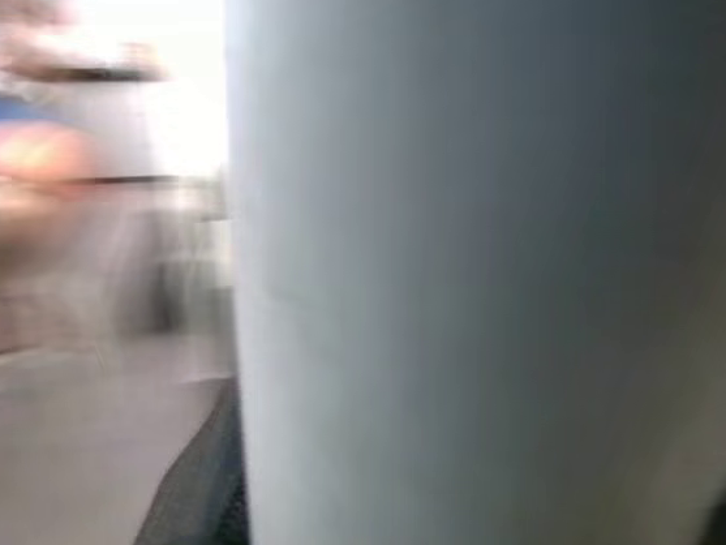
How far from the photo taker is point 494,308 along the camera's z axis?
4.7 centimetres

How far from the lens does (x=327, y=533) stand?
0.06 metres

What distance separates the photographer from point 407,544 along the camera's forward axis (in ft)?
0.19

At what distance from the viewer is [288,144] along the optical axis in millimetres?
44

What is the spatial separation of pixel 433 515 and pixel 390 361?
1.8 cm

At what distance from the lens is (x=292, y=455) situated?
6.1cm

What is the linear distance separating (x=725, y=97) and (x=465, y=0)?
0.02m

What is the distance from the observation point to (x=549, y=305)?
0.152 feet

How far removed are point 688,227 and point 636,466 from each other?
2.4 centimetres

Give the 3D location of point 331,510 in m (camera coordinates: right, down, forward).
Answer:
(-0.004, 0.027, 0.060)

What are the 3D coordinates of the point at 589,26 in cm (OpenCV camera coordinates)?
(1.8, -1.9, 4.1)

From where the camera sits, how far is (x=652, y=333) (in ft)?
0.15

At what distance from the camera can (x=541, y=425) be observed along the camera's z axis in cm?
5.1

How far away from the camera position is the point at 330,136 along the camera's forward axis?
0.142 feet

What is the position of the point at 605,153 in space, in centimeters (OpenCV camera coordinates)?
(2.0, -1.0, 4.3)

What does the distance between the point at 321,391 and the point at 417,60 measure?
33mm

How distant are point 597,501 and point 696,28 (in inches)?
1.73
